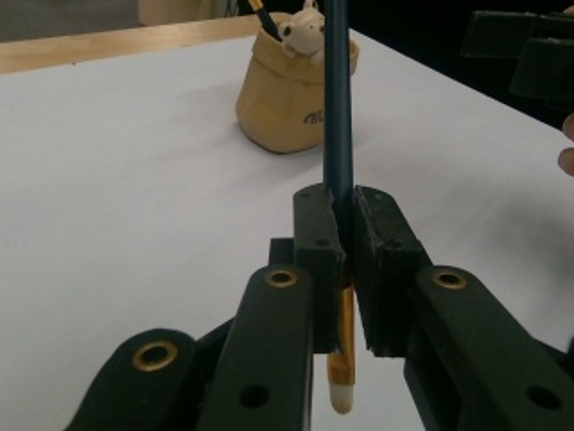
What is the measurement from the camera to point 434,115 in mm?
413

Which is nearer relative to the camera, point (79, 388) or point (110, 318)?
point (79, 388)

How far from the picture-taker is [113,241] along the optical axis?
0.211 metres

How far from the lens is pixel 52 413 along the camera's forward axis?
14.8 cm

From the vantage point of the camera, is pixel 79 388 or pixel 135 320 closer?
pixel 79 388

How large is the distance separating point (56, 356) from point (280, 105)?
0.198 metres

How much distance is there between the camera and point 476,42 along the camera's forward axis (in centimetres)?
21.6

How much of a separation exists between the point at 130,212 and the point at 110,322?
0.234 ft

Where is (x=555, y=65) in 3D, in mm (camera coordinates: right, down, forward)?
(122, -68, 172)

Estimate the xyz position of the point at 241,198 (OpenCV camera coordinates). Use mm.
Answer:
(-30, -11, 257)

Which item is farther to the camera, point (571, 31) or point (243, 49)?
point (243, 49)

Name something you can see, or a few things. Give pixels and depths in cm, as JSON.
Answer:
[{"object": "dark blue pencil", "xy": [336, 108], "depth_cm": 9.2}]

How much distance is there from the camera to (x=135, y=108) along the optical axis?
0.307m

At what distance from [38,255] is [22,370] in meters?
0.060

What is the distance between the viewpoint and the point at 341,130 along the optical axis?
9.2 centimetres

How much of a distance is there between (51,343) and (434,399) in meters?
0.161

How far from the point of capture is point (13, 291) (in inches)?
7.06

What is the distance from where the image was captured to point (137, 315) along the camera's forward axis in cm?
18.3
